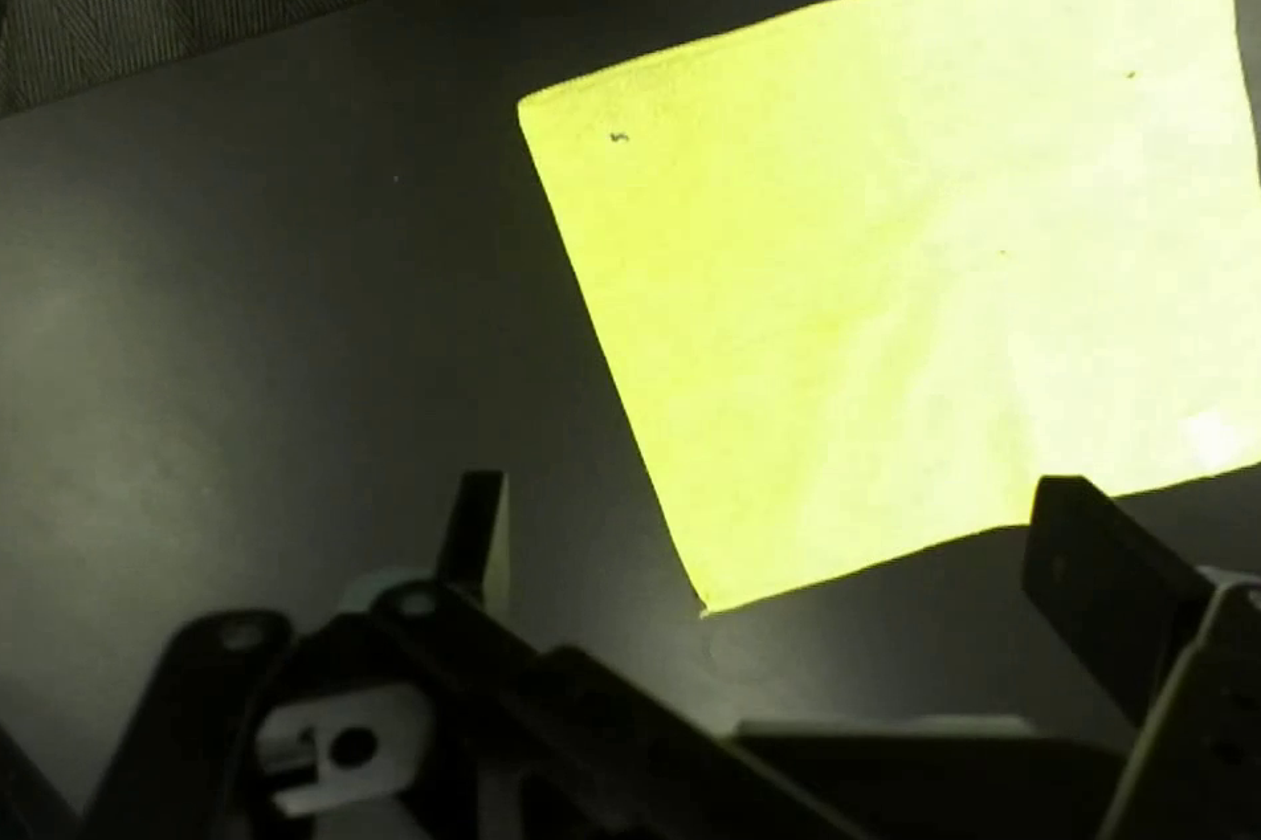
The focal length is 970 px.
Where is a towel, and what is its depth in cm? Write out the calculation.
Pixel: (917, 248)
Opposite edges: (609, 364), (1259, 166)
Size in the image = √((1259 − 609)² + (364 − 166)²) = 679 px
True size ≈ 36.1 cm
Distance from the camera = focal length × true size / size in the image = 970 × 36.1 / 679 = 51.6 cm
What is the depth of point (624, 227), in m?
0.520
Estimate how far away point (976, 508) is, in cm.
57.6
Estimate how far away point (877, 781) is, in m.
0.090
